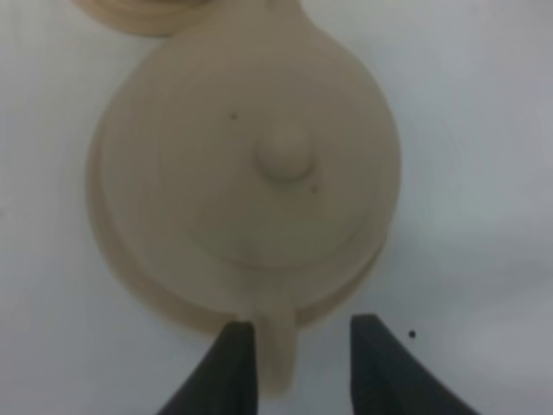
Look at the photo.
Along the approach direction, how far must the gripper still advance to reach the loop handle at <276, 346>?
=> 6.6 cm
